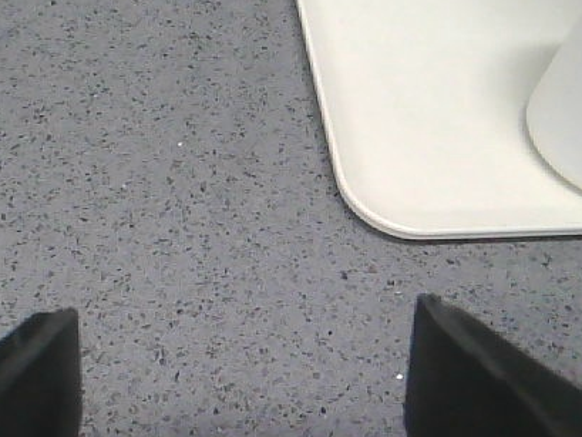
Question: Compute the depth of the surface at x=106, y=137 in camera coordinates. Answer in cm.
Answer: approx. 32.5 cm

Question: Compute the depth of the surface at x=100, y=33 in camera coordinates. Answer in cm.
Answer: approx. 36.3 cm

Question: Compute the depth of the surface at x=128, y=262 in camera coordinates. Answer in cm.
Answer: approx. 29.1 cm

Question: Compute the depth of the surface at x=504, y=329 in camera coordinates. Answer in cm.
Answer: approx. 30.5 cm

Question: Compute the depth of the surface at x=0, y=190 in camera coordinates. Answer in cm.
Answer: approx. 30.0 cm

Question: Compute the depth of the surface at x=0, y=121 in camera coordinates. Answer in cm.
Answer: approx. 32.0 cm

